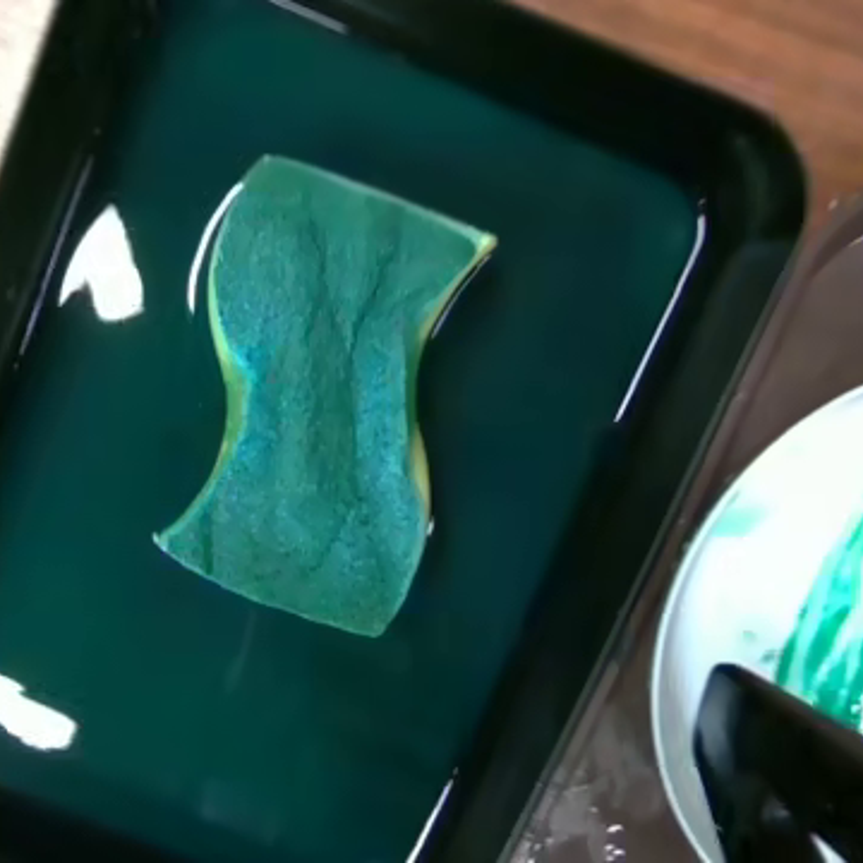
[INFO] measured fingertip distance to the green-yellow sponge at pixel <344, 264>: 0.128 m
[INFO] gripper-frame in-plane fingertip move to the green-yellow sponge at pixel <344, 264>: 0.008 m right / 0.024 m up
